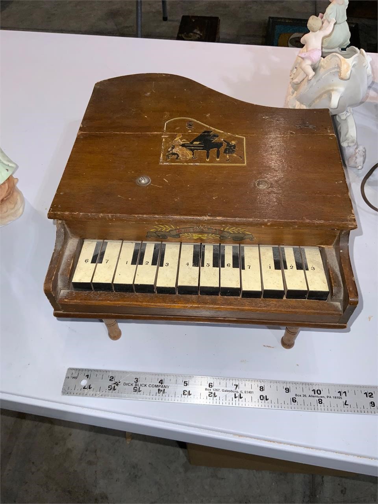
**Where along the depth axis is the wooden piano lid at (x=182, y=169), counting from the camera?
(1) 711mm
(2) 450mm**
1

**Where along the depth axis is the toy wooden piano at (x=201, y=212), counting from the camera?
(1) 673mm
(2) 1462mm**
1

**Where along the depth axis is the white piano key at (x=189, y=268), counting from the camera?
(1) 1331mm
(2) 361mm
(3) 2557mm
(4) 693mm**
4

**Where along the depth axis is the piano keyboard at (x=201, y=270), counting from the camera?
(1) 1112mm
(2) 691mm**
2

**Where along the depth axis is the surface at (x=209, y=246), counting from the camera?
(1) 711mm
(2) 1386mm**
1

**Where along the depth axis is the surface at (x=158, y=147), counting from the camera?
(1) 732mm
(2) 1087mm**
1

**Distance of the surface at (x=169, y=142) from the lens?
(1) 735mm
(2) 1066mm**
1

